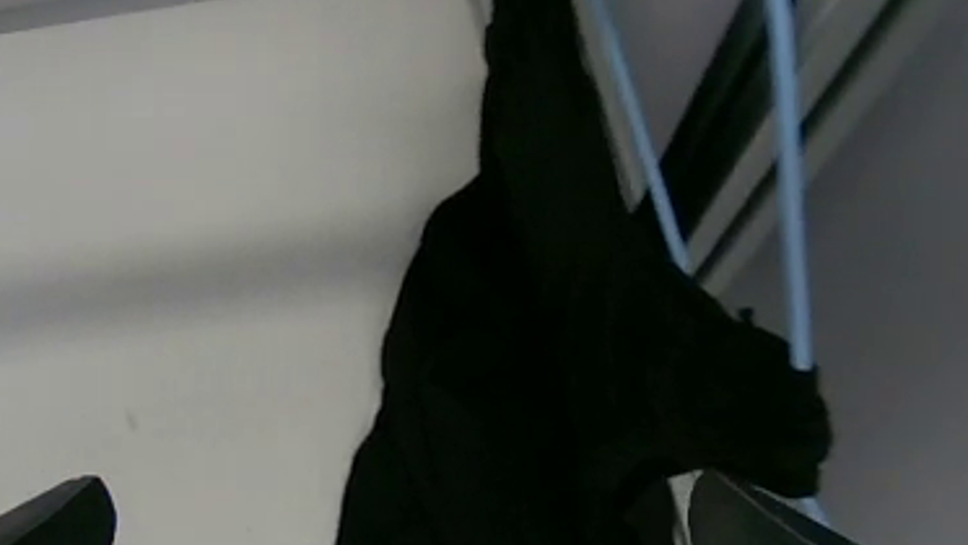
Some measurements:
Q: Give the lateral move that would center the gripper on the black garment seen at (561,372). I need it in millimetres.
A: right: 71 mm
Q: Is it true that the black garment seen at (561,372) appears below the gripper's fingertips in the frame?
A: no
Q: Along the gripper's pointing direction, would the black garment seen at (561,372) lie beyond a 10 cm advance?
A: yes
